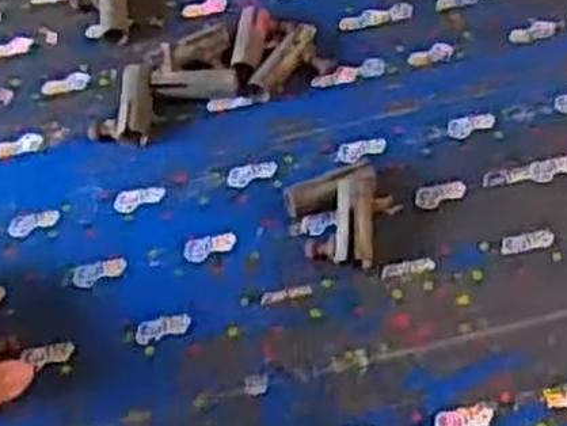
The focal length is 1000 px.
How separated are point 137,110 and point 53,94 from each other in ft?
0.29

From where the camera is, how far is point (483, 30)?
0.75 meters

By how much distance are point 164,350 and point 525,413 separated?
209 millimetres

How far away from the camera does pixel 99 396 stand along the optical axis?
1.916 ft

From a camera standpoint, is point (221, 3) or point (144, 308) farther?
point (221, 3)

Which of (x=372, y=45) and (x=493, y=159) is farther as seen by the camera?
(x=372, y=45)

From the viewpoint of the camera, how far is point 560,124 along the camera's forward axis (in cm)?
68.6

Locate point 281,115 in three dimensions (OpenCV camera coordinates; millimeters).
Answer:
(-1, -68, 703)

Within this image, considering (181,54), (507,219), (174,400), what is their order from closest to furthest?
(174,400), (507,219), (181,54)

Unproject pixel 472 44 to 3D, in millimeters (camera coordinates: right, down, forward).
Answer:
(140, -125, 738)

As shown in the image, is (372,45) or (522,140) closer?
(522,140)

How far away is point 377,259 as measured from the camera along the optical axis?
62.2cm

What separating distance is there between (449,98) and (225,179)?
16.9 cm

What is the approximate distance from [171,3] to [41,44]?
107 millimetres

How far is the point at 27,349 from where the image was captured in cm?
60.4

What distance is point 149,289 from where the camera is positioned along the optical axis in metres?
0.63

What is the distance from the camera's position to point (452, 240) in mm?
631

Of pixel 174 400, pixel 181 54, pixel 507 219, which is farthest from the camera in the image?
pixel 181 54

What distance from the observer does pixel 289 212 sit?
64.8cm

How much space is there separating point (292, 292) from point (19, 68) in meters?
0.30

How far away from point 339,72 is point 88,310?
25.2 cm

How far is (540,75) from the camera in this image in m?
0.71

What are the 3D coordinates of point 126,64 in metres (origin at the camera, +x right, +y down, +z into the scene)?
(-0.117, -0.111, 0.742)
